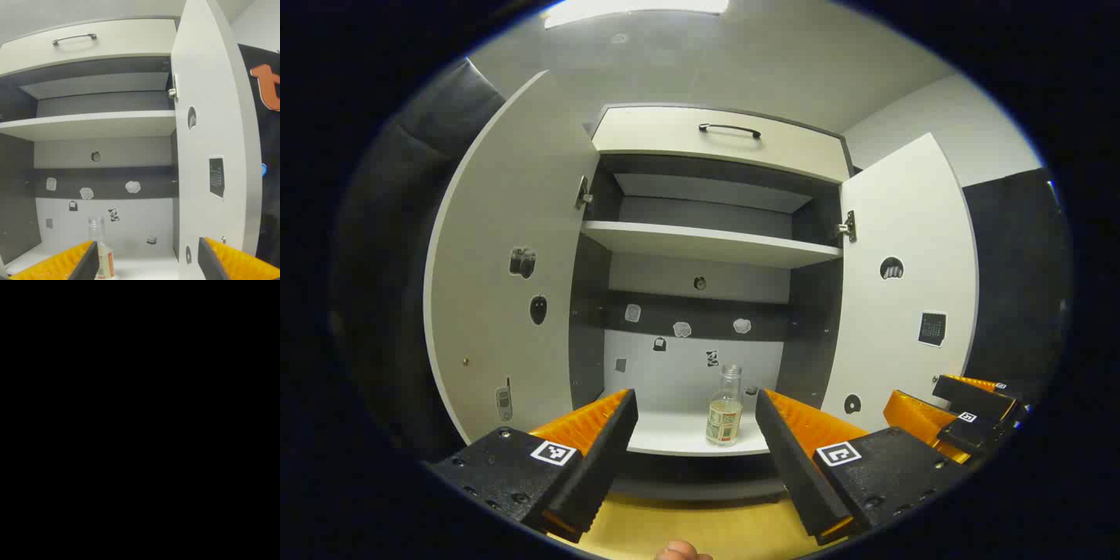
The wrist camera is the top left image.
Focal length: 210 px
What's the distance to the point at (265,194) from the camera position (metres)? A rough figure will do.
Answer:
Close to 0.70 m.
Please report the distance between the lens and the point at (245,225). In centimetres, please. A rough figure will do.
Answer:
Somewhere near 13 cm.
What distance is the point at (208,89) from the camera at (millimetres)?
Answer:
220 mm, roughly.
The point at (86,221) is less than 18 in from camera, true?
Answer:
No.
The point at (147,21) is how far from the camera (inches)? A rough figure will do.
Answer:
Around 18 in.
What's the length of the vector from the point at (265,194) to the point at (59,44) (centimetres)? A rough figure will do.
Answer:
Best guess: 95 cm.
